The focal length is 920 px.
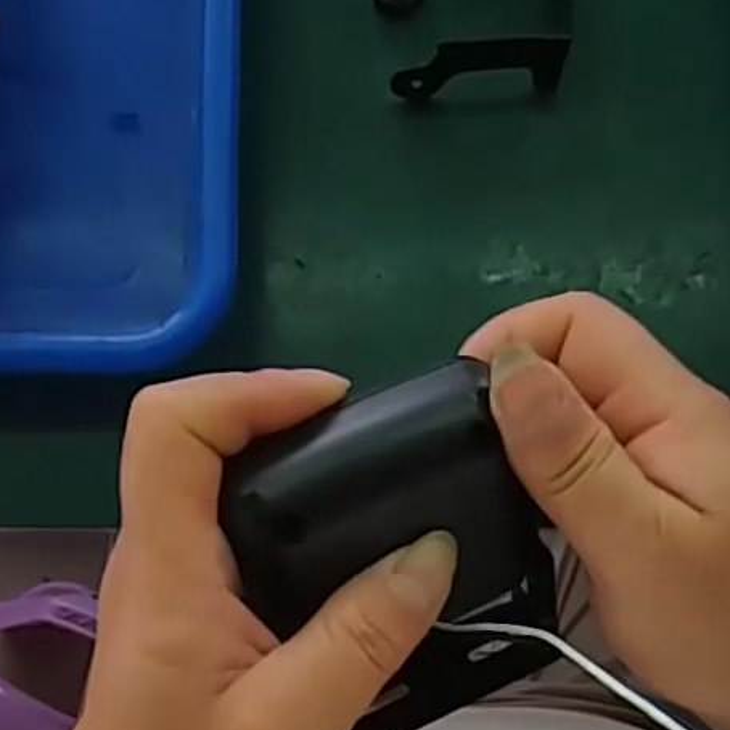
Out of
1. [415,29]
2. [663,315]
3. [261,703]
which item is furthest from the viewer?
[415,29]

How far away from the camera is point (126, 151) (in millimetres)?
308

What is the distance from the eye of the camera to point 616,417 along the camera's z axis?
20.4cm

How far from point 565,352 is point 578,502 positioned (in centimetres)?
3.7

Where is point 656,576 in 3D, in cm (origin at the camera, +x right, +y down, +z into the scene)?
(6.2, 4.5, 18.8)

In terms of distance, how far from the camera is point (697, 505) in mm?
188

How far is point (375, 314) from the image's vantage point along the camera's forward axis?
0.960ft

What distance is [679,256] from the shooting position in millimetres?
294

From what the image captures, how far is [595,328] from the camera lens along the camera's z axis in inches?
8.34

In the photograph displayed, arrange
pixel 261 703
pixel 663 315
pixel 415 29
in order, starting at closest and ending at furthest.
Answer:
pixel 261 703 < pixel 663 315 < pixel 415 29

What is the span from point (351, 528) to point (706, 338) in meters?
0.152

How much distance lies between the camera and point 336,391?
20.5 centimetres

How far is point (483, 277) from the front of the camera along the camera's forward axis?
0.294 meters

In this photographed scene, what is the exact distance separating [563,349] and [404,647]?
7.7 cm

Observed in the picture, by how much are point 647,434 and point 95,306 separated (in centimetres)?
17.6

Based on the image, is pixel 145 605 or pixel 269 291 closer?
pixel 145 605

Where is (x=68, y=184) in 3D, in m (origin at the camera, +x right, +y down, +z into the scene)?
(-0.093, -0.055, 0.305)

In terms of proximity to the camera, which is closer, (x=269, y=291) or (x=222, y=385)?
(x=222, y=385)

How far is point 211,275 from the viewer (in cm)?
27.1

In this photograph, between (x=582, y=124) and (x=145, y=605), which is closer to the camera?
(x=145, y=605)

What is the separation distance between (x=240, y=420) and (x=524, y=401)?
60mm

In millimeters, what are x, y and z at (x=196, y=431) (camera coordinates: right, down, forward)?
(-35, 14, 191)
